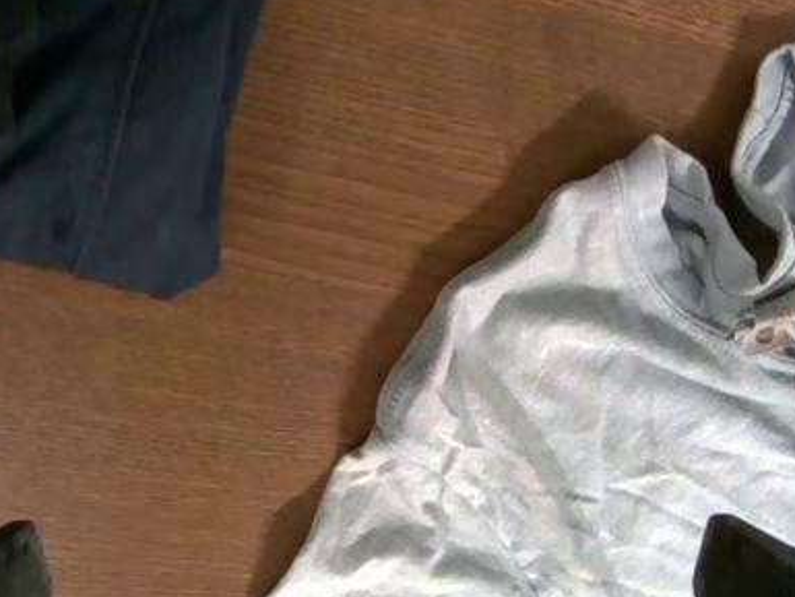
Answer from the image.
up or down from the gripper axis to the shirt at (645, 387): down
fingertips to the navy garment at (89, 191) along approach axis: 3.7 in
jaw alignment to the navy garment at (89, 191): left 2.8 in, then up 1.1 in
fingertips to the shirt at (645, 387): 7.0 in
